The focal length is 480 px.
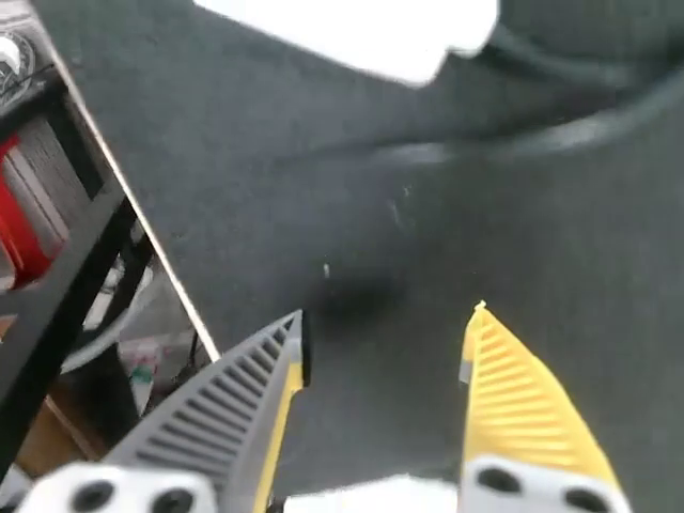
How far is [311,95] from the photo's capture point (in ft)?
0.387

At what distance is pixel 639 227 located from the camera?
0.145 m

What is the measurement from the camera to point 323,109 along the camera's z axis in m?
0.120

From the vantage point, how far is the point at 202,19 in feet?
0.352

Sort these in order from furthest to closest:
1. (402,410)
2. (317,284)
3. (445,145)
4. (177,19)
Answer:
(402,410) → (317,284) → (445,145) → (177,19)

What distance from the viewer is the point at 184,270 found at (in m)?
0.148

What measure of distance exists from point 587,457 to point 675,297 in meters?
0.111

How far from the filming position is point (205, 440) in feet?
0.283

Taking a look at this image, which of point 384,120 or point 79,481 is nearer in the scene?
point 79,481

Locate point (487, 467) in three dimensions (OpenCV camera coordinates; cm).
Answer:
(2.5, 3.4, 7.7)

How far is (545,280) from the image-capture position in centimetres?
15.6

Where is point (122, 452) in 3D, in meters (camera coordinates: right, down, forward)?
(-0.035, 0.034, 0.082)

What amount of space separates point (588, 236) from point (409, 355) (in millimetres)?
70

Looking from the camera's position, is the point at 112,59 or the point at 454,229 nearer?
the point at 112,59

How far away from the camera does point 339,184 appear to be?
0.436 feet

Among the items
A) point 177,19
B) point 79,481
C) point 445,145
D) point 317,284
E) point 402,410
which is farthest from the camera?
point 402,410

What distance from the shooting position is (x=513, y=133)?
12.6cm

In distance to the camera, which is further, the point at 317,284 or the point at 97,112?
the point at 317,284

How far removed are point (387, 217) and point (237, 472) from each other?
0.269ft

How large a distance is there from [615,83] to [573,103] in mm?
10

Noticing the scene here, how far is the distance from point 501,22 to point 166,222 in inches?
3.92

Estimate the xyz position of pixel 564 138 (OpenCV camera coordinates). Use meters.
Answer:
(0.061, -0.030, 0.128)
